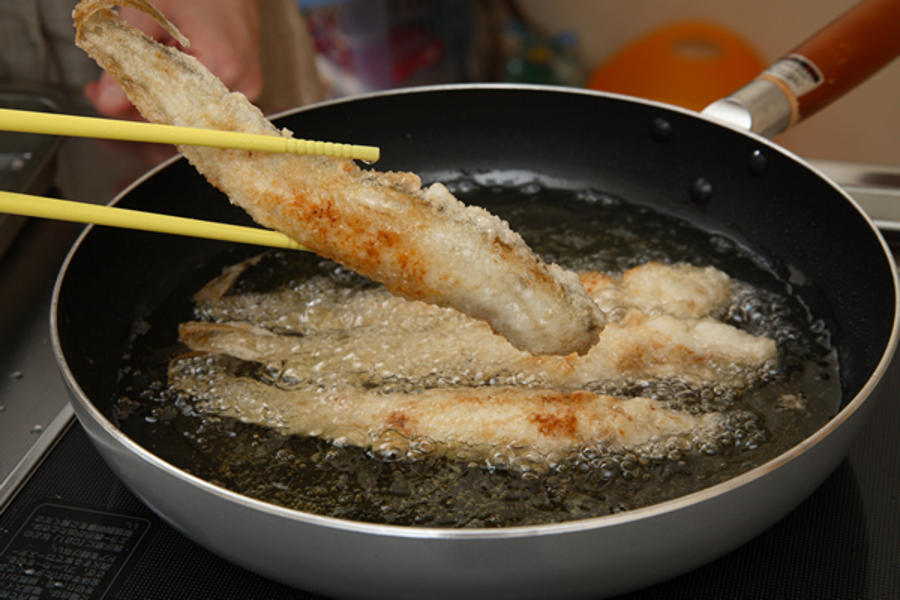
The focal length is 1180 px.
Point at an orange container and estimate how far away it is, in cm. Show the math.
Pixel: (680, 66)
Opposite edges: (588, 78), (761, 59)
Span in the image = sqrt((761 - 588)^2 + (78 - 59)^2) = 174 px
True span ≈ 10.1 cm
Distance from the camera = focal length * true span / span in the image = 1180 * 10.1 / 174 = 68.5 cm
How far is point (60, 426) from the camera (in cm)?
34.3
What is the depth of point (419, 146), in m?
0.446
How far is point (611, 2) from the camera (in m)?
0.749
